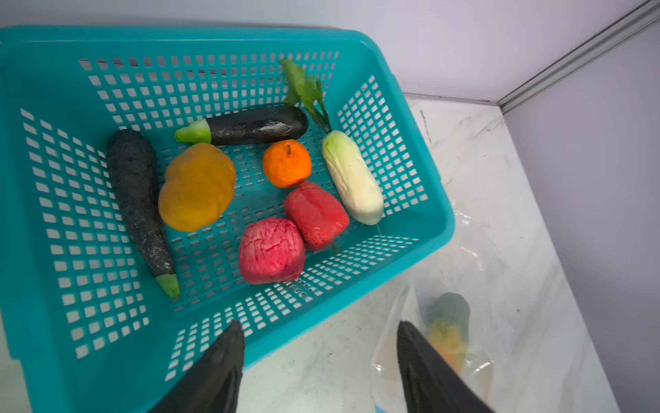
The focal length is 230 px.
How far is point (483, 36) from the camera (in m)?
0.393
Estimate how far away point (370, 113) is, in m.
0.316
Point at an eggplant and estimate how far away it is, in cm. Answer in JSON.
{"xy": [264, 124], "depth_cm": 28.2}
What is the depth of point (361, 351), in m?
0.295
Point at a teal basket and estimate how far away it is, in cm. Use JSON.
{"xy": [106, 341], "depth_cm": 16.5}
